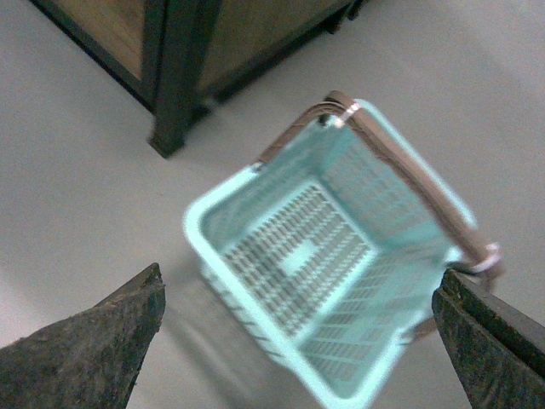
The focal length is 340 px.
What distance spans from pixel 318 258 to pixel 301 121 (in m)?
0.305

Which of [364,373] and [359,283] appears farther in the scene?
[359,283]

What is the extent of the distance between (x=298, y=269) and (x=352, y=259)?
118mm

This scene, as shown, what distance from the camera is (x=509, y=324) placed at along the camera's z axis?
72mm

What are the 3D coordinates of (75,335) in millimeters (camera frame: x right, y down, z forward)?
(-38, 24, 65)

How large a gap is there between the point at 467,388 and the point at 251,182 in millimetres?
369

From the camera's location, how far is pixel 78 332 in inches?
2.61

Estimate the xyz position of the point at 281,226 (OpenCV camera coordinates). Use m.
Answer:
(0.017, 0.032, 0.633)

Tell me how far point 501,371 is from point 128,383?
3.36 inches

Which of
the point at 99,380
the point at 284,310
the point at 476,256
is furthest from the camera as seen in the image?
the point at 284,310

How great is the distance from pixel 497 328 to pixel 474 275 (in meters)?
0.326

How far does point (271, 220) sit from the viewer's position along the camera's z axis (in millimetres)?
630

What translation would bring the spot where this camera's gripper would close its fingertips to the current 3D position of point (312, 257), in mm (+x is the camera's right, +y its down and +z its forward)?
(65, 68, 529)

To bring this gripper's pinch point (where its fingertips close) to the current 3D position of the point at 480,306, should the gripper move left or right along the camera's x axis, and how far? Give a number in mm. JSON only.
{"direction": "right", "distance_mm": 41}

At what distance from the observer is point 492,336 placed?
7.8 cm

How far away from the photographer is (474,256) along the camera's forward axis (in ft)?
1.100

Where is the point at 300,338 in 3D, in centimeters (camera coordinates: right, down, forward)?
(4.6, 21.4, 56.0)

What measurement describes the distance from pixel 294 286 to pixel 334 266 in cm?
9.4

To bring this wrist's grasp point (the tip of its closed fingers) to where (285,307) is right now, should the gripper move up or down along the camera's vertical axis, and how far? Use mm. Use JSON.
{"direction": "down", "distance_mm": 145}

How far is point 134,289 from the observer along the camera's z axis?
0.091m

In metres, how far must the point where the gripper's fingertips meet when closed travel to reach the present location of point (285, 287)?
0.503

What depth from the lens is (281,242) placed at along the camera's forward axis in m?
0.622

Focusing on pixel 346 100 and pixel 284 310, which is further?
pixel 284 310

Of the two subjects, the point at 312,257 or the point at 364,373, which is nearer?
the point at 364,373

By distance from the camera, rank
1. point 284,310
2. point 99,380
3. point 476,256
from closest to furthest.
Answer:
point 99,380, point 476,256, point 284,310

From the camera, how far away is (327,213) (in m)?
0.679

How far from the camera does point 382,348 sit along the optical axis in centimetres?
38.4
